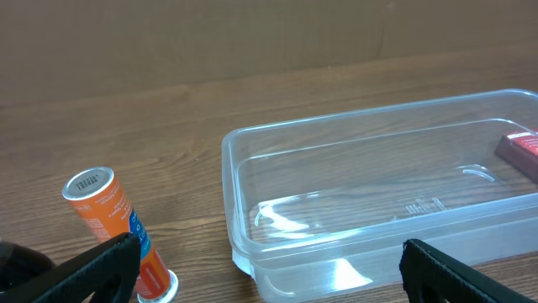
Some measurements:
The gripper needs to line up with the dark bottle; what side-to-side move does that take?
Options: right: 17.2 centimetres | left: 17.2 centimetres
left: 17.2 centimetres
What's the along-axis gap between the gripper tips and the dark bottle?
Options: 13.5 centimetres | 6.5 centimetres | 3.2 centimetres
6.5 centimetres
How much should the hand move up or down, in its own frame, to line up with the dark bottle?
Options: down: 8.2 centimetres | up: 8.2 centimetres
down: 8.2 centimetres
